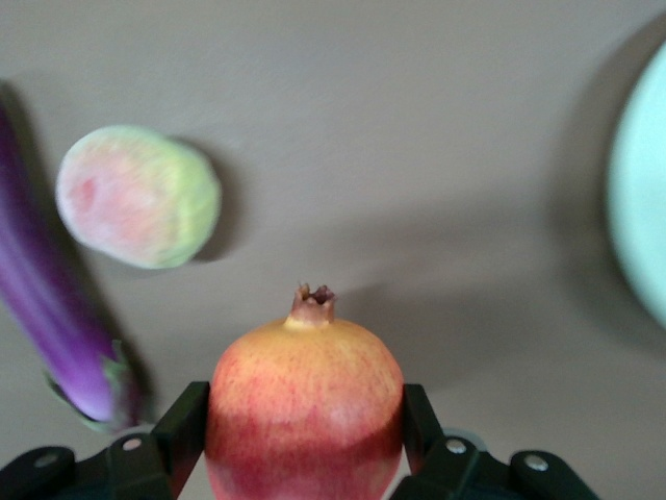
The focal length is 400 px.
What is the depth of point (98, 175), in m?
0.185
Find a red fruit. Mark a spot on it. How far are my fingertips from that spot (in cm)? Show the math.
Where the fingertips would meet: pixel (309, 398), depth ≈ 16.4 cm
Red fruit: pixel (304, 426), depth ≈ 12.2 cm
Forward = object depth − fingertip depth = 12.2 − 16.4 = -4.2 cm
Right of the fingertips ≈ 0.1 cm
Down from the fingertips ≈ -0.7 cm
Total distance = √(forward² + right² + down²) = √((-4.2)² + 0.1² + (-0.7)²) = 4.3 cm
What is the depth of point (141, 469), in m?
0.100
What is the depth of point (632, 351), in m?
0.255
